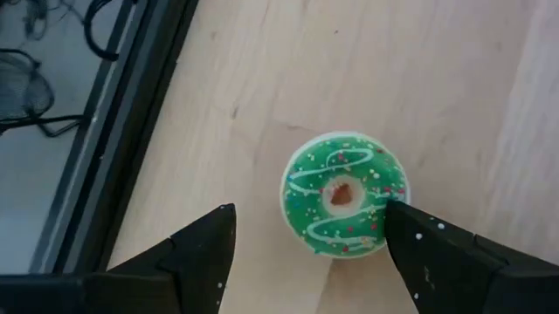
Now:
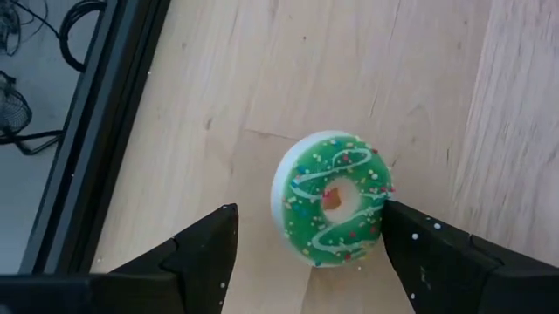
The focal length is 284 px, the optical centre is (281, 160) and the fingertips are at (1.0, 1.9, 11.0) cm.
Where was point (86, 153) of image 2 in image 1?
[115, 136]
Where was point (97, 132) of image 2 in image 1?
[127, 116]
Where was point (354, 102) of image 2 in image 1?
[383, 99]
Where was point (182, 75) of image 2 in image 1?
[211, 64]
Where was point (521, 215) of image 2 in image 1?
[556, 221]
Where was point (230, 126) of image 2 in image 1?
[256, 116]
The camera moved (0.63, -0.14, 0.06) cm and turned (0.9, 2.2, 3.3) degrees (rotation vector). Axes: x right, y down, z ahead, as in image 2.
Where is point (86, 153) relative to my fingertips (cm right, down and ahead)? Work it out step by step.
Same point in image 1: (115, 136)
Lens distortion: small
Without the rotation = (115, 136) rotated by (-0.9, -2.2, -3.3) degrees = (99, 150)
Shift in x = 99 - 86 = 13 px
Pixels from centre = 99 - 281 = -182 px
Depth = (focal length × move right - pixels from centre × move ahead) / shift = (284 × 0.63 - (-182) × 0.06) / 13 = (178.92 - (-10.92)) / 13 = 189.84 / 13 = 14.6 cm
Right of the camera ≈ -10.2 cm
Down from the camera ≈ -0.4 cm
Offset = (right, down, depth) - fingertips = (-10.2, -0.4, 14.6) - (1.0, 1.9, 11.0) = (-11.2, -2.3, 3.6) cm
Between the fingers? no
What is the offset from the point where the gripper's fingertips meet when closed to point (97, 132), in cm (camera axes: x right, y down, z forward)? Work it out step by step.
Same point in image 1: (127, 116)
Lens distortion: small
Without the rotation = (127, 116) rotated by (-0.9, -2.2, -3.3) degrees = (111, 129)
Shift in x = 111 - 97 = 14 px
Pixels from centre = 111 - 281 = -170 px
Depth = (focal length × move right - pixels from centre × move ahead) / shift = (284 × 0.63 - (-170) × 0.06) / 14 = (178.92 - (-10.2)) / 14 = 189.12 / 14 = 13.5 cm
Right of the camera ≈ -8.9 cm
Down from the camera ≈ -1.4 cm
Offset = (right, down, depth) - fingertips = (-8.9, -1.4, 13.5) - (1.0, 1.9, 11.0) = (-9.9, -3.3, 2.5) cm
Between the fingers? no
